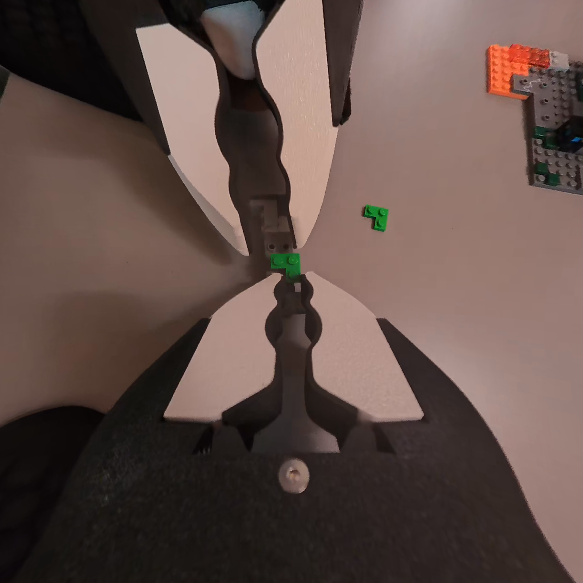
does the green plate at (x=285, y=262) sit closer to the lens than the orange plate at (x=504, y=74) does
Yep.
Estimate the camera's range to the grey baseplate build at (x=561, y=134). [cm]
19.4 cm.
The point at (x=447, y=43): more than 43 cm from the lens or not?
Nope.
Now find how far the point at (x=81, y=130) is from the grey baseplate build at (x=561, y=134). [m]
0.351 m.
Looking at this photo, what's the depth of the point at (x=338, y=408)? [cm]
6.6 cm.
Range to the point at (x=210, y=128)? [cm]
10.8 cm.
